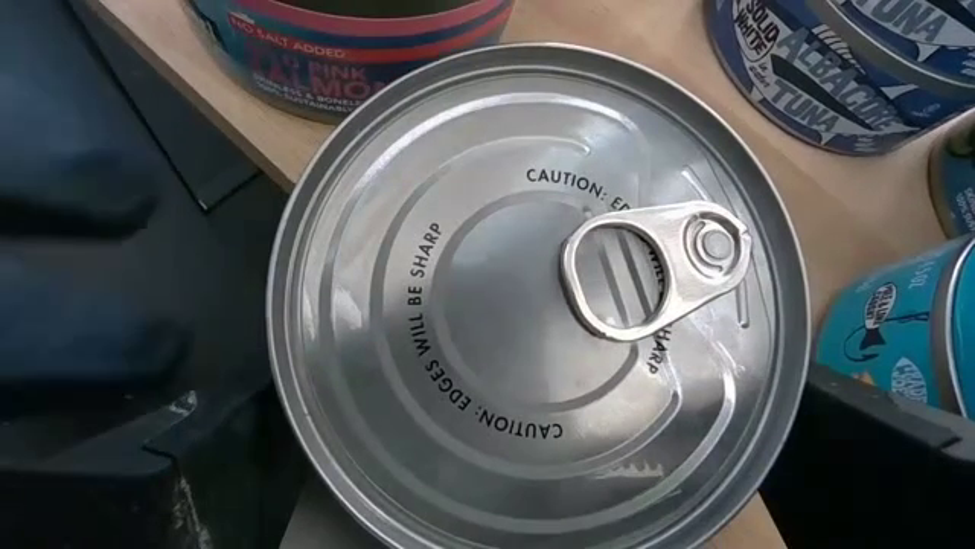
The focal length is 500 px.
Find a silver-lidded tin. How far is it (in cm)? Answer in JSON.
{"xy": [524, 298], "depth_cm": 8.2}
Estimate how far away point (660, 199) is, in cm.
8.9
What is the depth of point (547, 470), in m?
0.079
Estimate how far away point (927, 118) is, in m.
0.128
